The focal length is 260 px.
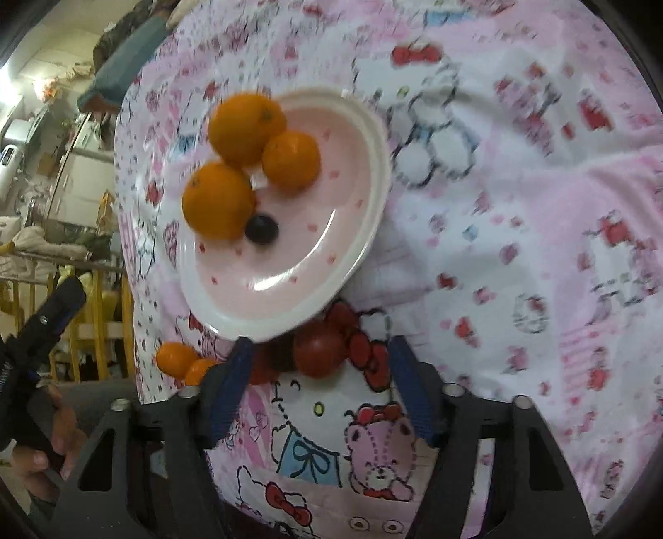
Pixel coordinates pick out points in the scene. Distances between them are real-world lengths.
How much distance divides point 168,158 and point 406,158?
0.298 meters

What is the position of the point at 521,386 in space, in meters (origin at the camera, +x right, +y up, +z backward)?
(0.093, -0.051, -0.083)

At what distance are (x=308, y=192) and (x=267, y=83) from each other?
0.144 m

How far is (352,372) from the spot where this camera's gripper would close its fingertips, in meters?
0.029

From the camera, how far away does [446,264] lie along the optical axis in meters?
0.114

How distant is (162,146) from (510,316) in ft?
1.373

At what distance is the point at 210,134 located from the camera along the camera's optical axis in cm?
16.2

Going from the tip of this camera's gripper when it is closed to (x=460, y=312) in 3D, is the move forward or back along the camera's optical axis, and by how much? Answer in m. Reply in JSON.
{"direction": "back", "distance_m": 0.021}

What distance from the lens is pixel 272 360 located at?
0.161 m

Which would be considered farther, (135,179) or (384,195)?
(135,179)

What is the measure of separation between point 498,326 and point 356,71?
0.200 m

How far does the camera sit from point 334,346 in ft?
0.441

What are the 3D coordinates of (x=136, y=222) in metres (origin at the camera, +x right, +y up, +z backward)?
(-0.266, 0.078, -0.293)

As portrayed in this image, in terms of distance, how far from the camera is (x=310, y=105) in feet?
0.541

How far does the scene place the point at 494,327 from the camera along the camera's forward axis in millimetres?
98

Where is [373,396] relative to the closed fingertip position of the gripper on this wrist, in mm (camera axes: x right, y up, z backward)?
(29, -31, -1)

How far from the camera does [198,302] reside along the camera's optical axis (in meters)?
0.186

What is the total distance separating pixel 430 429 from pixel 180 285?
0.817 ft

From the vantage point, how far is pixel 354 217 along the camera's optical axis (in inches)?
5.66

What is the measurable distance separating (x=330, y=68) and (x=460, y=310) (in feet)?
0.701

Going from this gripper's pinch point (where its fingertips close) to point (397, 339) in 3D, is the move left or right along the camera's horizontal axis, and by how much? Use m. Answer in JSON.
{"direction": "right", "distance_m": 0.034}

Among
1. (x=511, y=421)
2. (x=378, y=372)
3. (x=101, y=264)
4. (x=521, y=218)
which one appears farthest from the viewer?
(x=101, y=264)

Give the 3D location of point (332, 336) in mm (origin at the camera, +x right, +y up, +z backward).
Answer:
(6, -33, -136)

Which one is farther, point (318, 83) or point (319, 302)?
point (318, 83)

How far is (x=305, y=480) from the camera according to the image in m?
0.133

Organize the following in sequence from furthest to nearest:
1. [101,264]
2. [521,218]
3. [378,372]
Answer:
[101,264]
[378,372]
[521,218]
